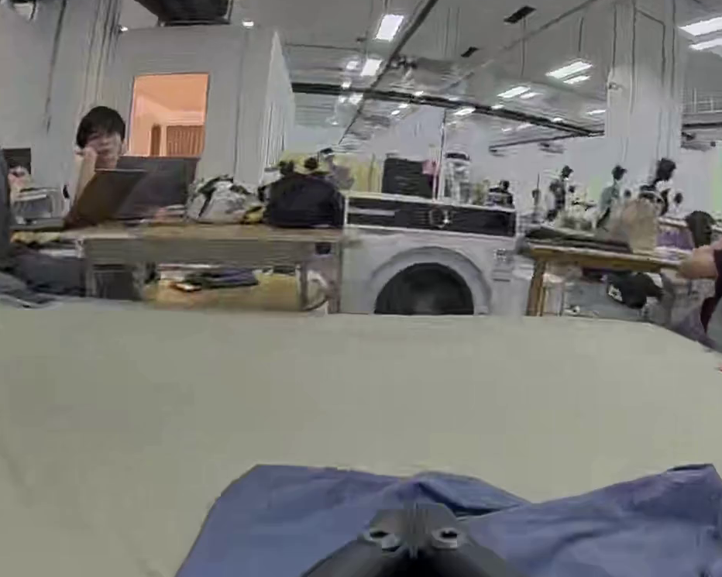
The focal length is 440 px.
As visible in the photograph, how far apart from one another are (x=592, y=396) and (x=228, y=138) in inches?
237.18

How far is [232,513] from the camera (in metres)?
0.357

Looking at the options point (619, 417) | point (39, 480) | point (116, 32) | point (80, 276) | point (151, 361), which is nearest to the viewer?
point (39, 480)

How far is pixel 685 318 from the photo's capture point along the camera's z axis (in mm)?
1498

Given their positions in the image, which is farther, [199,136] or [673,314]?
[199,136]

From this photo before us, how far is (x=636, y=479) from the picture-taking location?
17.03 inches

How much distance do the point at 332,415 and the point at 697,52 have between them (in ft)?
27.484

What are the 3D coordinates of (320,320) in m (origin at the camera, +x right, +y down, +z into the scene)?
(-0.097, 0.075, 1.046)

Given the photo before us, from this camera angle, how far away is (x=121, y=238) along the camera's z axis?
110.0 cm

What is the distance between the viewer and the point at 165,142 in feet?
18.780

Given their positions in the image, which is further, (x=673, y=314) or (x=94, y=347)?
(x=673, y=314)

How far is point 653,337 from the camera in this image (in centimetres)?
105.0

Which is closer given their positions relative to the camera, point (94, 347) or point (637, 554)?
point (637, 554)

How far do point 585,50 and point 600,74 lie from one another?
0.538m

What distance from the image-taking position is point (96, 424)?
1.595 ft

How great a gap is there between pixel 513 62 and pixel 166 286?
8.642 meters

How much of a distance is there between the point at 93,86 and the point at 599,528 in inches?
263.94

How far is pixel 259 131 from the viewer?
5866 millimetres

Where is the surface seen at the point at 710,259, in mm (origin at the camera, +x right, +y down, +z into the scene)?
(1246, -124, 1248)

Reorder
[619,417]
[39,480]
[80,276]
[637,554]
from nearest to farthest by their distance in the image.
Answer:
[637,554] → [39,480] → [619,417] → [80,276]

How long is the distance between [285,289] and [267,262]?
19.65 inches

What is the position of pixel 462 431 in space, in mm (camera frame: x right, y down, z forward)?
(134, 190, 555)

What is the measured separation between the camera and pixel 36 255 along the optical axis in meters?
1.299
